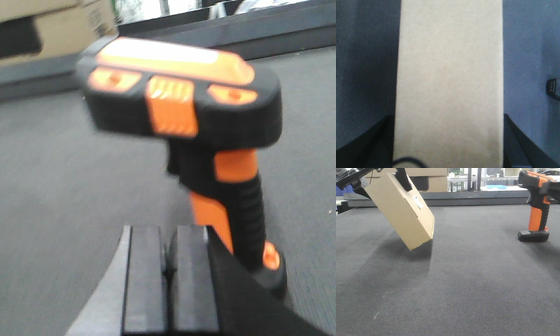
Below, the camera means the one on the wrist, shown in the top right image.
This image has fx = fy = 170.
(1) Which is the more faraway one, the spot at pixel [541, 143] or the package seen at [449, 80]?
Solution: The spot at pixel [541, 143]
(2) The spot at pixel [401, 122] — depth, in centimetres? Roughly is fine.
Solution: Around 8 centimetres
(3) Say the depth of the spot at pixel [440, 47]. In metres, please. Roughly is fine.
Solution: Around 0.08 metres
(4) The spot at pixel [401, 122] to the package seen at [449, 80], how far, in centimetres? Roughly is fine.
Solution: Around 3 centimetres
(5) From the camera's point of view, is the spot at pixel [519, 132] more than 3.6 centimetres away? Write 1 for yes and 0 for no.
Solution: 1
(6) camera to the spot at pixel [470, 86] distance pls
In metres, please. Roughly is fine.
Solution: Around 0.08 metres
